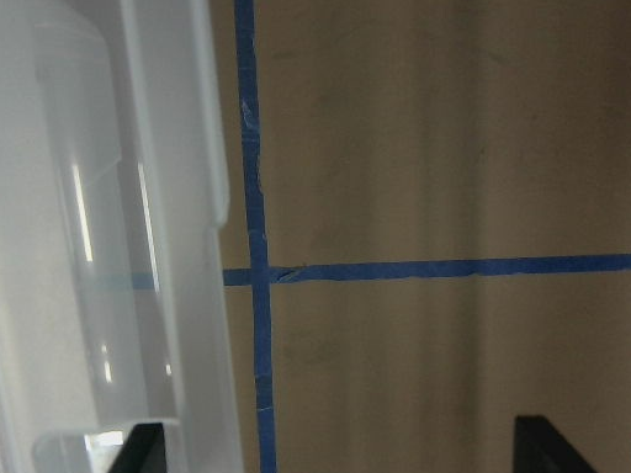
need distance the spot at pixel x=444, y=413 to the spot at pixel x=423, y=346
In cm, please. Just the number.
4.7
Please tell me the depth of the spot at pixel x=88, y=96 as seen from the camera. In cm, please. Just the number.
29.2
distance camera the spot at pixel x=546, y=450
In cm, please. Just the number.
12.9
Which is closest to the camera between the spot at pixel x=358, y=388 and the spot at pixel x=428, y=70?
spot at pixel x=428, y=70
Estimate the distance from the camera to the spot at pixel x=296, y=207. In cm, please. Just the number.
31.7
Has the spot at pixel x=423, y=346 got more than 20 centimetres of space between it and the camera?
yes
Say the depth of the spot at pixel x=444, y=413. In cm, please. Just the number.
35.5
